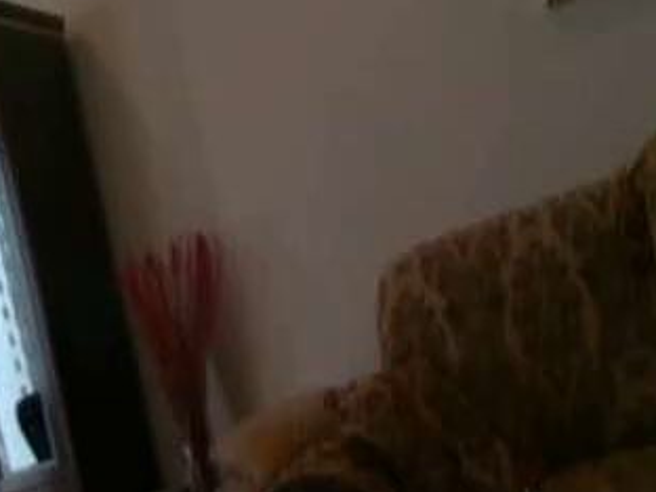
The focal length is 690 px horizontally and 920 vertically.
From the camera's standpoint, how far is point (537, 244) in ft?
5.849

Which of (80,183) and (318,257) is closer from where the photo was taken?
(318,257)

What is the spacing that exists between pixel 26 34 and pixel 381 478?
198.4 centimetres

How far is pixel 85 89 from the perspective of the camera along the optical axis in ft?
9.218

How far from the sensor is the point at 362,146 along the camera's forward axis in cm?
229.0

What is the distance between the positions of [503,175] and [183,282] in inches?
46.95

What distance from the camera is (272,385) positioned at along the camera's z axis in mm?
2479

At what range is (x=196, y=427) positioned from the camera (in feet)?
7.856

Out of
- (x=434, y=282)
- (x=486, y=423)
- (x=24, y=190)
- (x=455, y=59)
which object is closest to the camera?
(x=486, y=423)

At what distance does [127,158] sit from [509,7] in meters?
1.524

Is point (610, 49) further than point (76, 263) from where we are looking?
No

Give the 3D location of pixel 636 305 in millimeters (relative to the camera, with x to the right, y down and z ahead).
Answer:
(744, 110, 1662)

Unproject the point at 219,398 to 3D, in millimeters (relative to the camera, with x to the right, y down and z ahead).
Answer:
(-415, 437, 2586)

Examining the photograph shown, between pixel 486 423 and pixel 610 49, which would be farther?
pixel 610 49

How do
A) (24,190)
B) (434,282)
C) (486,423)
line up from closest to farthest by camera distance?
(486,423) < (434,282) < (24,190)

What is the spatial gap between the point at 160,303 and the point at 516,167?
1.274 metres

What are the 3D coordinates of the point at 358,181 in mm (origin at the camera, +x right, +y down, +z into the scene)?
(100, -160, 2303)

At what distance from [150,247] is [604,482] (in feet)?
6.002

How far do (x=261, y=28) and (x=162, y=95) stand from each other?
47.0 cm

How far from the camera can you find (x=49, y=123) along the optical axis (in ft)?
8.590

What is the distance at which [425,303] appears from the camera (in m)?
1.896

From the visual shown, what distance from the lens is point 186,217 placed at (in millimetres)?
2618

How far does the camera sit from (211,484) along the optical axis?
232.9 centimetres
